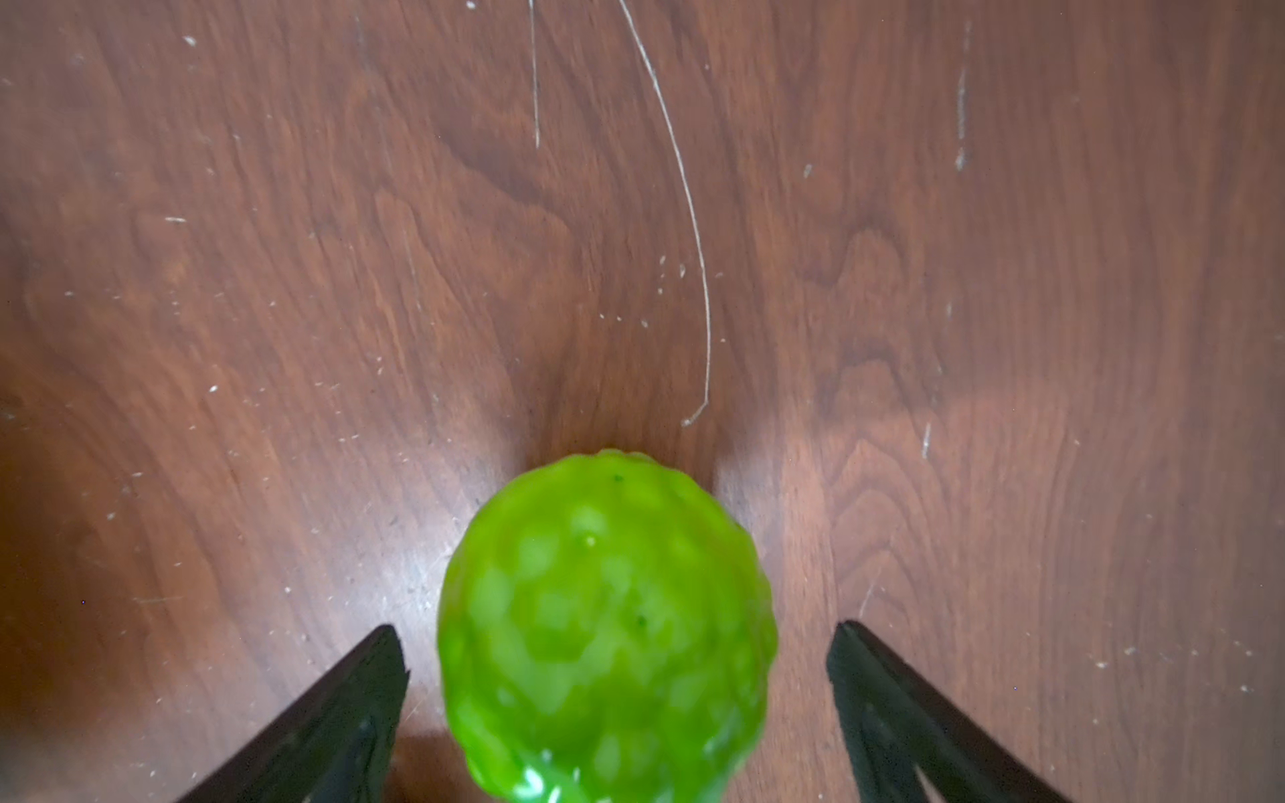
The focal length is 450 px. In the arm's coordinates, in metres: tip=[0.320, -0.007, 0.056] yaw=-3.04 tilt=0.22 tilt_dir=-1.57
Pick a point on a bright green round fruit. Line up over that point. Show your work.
Bright green round fruit: pixel (609, 626)
Going straight down, the gripper lands at: (627, 653)
Error right in the picture: about -0.003 m
Error up in the picture: about 0.015 m
Picture right, in the arm's axes = (cos(yaw), sin(yaw)) = (cos(-3.04), sin(-3.04)) = (-0.995, -0.101)
Picture up, in the arm's axes = (-sin(yaw), cos(yaw)) = (0.101, -0.995)
Move = error right * picture right + error up * picture up = -0.003 * (-0.995, -0.101) + 0.015 * (0.101, -0.995) = (0.005, -0.015) m
Goal = tip + move = (0.320, -0.007) + (0.005, -0.015) = (0.325, -0.022) m
Length of the move = sqrt(0.005^2 + (-0.015)^2) = 0.016 m
Lined up to begin with (within 0.02 m)? 0.016 < 0.02, so yes
